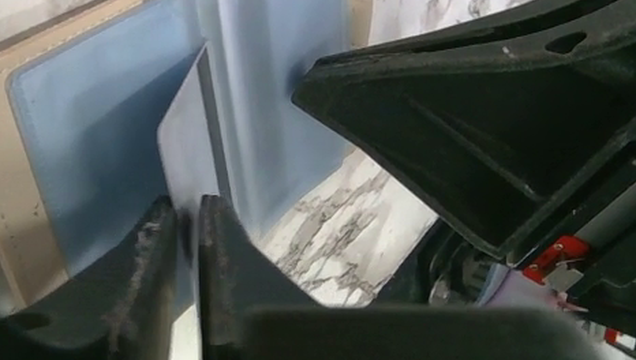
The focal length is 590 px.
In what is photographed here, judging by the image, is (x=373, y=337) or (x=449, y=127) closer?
(x=373, y=337)

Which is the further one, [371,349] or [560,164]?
[560,164]

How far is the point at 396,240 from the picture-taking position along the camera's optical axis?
34.7 centimetres

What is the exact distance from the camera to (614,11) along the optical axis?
15.4 centimetres

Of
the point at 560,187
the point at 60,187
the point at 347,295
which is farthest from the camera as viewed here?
the point at 347,295

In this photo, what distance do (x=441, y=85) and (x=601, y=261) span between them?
0.062 meters

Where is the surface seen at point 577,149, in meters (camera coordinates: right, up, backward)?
(0.068, 0.009, -0.169)

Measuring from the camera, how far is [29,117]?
12.3 centimetres

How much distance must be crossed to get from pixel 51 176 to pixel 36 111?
17 millimetres

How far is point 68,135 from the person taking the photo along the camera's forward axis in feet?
0.436

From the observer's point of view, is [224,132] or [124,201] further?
[224,132]

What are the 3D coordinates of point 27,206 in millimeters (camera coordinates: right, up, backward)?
(-67, -6, -129)

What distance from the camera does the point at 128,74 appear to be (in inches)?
5.63

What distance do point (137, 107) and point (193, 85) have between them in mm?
19

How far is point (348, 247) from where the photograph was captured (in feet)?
0.982

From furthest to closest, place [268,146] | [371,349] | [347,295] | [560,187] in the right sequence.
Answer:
[347,295]
[268,146]
[560,187]
[371,349]

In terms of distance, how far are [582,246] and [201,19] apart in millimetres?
122

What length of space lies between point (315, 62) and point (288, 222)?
0.229 feet

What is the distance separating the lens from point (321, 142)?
22.8cm

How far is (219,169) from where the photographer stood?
18.2 cm

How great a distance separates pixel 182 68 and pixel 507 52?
0.283 ft

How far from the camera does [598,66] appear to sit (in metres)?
0.153

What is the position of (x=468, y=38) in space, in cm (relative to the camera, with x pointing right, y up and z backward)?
(4.4, 4.2, -18.2)
